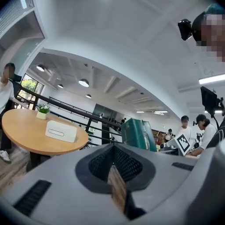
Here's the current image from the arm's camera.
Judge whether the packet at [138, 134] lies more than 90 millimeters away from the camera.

yes

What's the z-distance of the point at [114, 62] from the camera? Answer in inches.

It's roughly 43.3 inches from the lens.

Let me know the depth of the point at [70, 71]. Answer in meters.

Depth: 3.163 meters.

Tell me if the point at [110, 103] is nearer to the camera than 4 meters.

no

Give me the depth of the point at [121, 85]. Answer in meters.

3.703 meters.

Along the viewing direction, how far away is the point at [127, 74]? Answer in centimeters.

It's 116.8 centimeters away.

